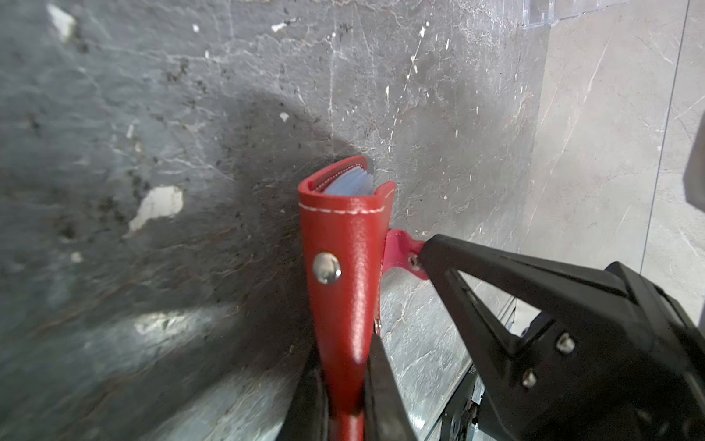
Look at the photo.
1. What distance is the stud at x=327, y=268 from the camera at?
68 mm
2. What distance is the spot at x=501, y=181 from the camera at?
372 mm
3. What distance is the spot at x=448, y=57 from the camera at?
189 mm
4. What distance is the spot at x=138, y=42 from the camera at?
62 mm
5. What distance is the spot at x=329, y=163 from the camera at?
118 mm
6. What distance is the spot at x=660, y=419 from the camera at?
103 mm
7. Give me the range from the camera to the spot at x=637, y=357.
99 mm
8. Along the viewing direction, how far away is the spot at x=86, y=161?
60 mm
